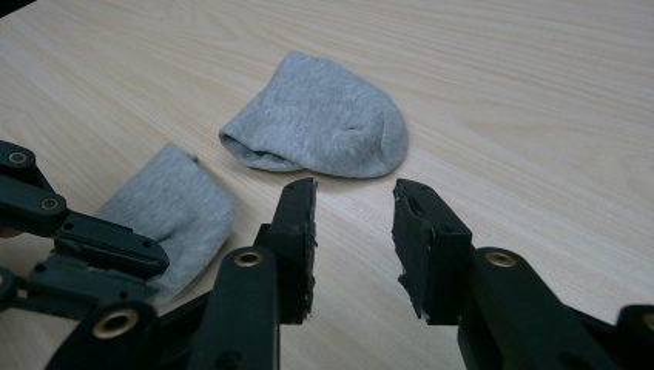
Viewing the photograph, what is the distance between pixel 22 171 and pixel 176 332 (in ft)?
0.372

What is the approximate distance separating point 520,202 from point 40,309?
201 millimetres

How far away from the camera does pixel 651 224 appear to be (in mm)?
148

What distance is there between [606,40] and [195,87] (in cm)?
28.8

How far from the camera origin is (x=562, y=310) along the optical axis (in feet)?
0.177

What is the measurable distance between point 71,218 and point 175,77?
0.163 metres

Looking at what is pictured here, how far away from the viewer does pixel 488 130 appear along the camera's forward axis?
0.191m

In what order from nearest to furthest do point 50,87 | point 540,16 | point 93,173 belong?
point 93,173 < point 540,16 < point 50,87

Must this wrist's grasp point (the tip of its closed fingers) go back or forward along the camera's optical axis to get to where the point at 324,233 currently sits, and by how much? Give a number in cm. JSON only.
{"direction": "forward", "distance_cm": 5.4}

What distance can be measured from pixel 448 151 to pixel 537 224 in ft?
0.187

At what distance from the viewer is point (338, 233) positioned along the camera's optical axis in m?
0.165

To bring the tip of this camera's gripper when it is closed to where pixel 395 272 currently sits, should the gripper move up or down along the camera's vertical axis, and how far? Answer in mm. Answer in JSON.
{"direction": "down", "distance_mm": 33}

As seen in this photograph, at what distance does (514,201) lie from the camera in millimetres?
163

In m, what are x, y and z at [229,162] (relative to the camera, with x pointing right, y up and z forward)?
(-0.059, 0.013, 0.203)

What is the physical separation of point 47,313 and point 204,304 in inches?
3.59

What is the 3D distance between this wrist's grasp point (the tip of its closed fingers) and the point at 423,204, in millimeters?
33

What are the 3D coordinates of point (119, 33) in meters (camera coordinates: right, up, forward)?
(-0.199, 0.146, 0.320)

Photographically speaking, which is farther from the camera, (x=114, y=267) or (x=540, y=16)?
(x=540, y=16)

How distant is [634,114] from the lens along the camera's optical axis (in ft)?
0.601

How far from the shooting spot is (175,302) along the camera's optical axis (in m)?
0.152

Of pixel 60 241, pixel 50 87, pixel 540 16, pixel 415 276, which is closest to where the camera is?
pixel 415 276

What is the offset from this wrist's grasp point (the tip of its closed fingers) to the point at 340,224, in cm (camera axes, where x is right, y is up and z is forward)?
(-0.2, -1.3, 5.6)

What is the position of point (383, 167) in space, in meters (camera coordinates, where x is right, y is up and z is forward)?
(0.030, 0.009, 0.178)

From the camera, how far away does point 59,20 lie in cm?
35.4

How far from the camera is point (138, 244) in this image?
5.50 inches

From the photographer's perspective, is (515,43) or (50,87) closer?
(515,43)
